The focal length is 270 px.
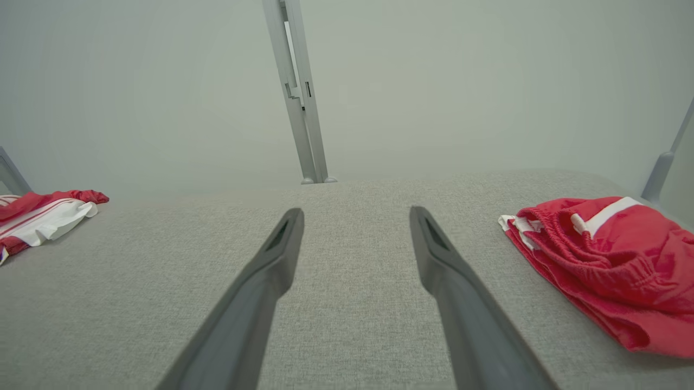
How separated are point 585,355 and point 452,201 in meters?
0.209

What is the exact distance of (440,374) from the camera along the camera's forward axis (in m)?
0.179

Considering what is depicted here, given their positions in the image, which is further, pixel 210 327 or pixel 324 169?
pixel 324 169

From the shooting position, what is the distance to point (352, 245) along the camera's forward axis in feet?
0.977

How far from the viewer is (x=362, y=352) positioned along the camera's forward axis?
0.196 m

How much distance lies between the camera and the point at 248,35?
0.619 metres

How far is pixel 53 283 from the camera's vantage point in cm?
30.1

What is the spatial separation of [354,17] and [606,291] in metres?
0.630

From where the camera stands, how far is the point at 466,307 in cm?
6.7

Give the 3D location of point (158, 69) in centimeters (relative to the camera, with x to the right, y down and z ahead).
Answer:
(-47.6, -31.9, 66.6)

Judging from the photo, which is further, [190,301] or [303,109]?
[303,109]

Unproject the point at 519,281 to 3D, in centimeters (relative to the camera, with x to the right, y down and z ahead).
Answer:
(15.4, 7.8, 23.5)

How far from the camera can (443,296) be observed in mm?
76

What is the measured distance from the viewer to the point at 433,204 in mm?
355

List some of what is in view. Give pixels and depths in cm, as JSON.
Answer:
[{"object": "folded garment", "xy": [607, 264], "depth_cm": 19.4}]

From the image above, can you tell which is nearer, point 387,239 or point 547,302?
point 547,302

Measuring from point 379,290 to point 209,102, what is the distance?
0.687 meters

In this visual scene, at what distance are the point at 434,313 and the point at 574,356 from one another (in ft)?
0.317
